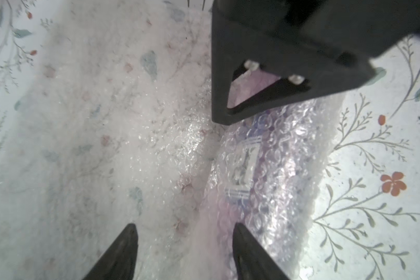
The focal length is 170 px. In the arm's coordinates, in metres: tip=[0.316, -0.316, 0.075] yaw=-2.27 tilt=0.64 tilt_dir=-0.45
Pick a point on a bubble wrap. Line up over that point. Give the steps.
Bubble wrap: at (112, 114)
Going straight down, the gripper lands at: (200, 204)
Gap right in the image: about -0.092 m
Gap up in the image: about 0.081 m
Image right, in the arm's axes = (cos(yaw), sin(yaw)) = (cos(-2.27), sin(-2.27)) = (-0.644, -0.765)
Image up, in the arm's axes = (-sin(yaw), cos(yaw)) = (0.765, -0.644)
Move = gap right * image right + gap up * image up = -0.092 * (-0.644, -0.765) + 0.081 * (0.765, -0.644) = (0.121, 0.018) m
New position = tip + move = (0.316, -0.316) + (0.121, 0.018) = (0.437, -0.298) m
Length of the move = sqrt(0.121^2 + 0.018^2) = 0.122 m
Lined up before the move (within 0.02 m)? 0.122 >= 0.02, so no
